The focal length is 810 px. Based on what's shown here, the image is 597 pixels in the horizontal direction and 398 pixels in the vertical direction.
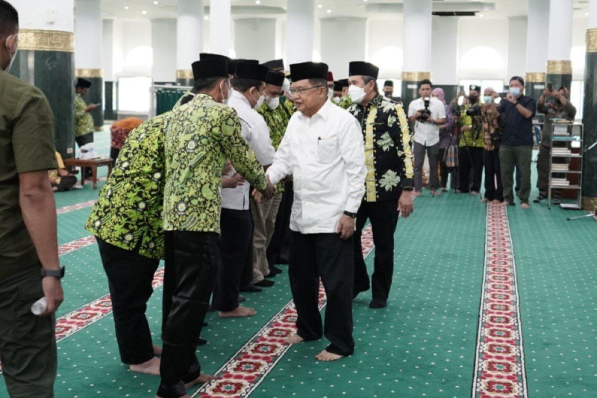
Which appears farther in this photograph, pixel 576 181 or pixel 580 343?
pixel 576 181

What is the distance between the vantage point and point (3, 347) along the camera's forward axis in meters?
2.26

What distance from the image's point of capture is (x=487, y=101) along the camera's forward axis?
9859 mm

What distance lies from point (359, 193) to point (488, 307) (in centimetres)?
160

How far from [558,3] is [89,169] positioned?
30.5 ft

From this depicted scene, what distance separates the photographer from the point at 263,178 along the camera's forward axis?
11.4ft

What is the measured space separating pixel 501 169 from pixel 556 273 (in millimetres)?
3692

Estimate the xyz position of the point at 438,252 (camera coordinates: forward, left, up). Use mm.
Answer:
(6660, -1154, -445)

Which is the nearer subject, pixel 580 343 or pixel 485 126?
pixel 580 343

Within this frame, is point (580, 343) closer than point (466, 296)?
Yes

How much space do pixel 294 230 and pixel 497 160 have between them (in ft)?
20.6

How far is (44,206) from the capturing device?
2.17 meters

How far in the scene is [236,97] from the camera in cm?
458

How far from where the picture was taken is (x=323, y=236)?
3.78 meters

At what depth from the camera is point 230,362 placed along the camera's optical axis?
3.76m

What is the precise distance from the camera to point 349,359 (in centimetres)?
382

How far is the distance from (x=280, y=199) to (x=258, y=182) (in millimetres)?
1990

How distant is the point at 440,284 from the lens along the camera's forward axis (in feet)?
18.0

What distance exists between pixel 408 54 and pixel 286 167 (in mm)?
15408

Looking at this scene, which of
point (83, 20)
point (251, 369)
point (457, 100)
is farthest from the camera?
point (83, 20)

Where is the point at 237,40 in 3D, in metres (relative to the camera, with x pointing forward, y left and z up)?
(26.25, 1.98, 5.16)

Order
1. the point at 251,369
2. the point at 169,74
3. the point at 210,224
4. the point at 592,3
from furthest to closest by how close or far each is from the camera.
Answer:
the point at 169,74 > the point at 592,3 > the point at 251,369 > the point at 210,224

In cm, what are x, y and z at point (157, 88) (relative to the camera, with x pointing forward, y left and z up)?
(990, 172, 135)
